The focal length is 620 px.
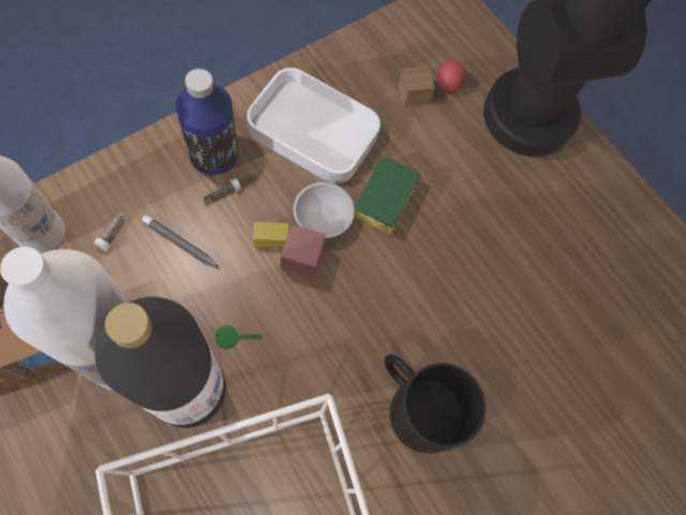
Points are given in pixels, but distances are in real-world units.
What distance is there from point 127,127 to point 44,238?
3.461 ft

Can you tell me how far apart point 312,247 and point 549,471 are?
0.388 m

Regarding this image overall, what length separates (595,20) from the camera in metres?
0.677

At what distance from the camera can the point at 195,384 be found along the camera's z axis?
54.8 cm

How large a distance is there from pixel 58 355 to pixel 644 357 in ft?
2.256

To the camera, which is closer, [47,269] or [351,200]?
[47,269]

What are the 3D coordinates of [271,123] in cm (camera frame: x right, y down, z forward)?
(-10.0, -18.7, 87.2)

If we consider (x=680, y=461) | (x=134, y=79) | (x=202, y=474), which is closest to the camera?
(x=202, y=474)

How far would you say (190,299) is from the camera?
0.775 meters

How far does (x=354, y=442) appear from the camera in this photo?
0.732m

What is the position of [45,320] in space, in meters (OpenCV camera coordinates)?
(-0.237, 0.050, 0.491)

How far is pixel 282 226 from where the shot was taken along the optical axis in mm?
794

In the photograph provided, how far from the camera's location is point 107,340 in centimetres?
48.0

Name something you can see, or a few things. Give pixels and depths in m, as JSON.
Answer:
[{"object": "tray", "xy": [313, 124], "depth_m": 0.877}, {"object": "bolt", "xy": [110, 231], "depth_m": 0.785}, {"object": "bottle", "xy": [59, 304], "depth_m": 0.487}]

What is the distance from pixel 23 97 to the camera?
172.7 cm

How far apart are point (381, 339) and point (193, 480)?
274mm

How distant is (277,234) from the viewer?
0.790 metres
